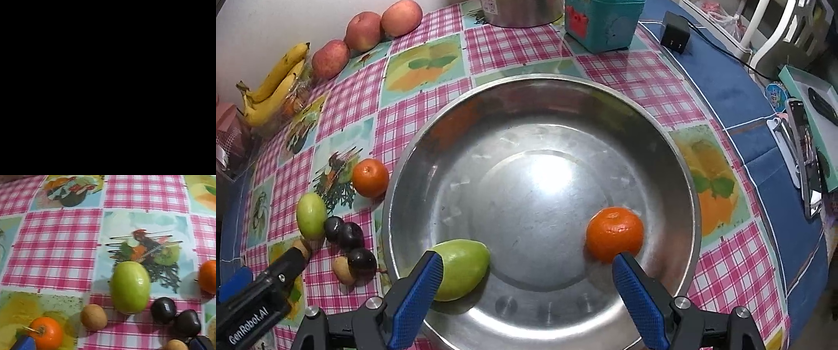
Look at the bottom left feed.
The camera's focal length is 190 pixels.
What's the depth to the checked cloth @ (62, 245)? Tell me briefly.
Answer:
Roughly 232 millimetres from the viewpoint.
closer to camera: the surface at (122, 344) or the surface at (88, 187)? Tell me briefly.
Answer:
The surface at (122, 344) is nearer the lens.
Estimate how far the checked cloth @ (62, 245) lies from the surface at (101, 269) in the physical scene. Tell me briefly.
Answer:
63 millimetres
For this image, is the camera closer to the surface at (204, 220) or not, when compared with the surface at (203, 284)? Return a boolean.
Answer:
False
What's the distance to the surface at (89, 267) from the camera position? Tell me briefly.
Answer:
The surface at (89, 267) sits about 213 millimetres away.
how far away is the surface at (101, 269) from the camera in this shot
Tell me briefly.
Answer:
The camera is 210 millimetres from the surface at (101, 269).
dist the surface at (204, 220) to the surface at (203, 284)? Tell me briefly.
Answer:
About 108 millimetres.
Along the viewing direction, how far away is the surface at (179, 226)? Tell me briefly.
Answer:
Its depth is about 230 millimetres.
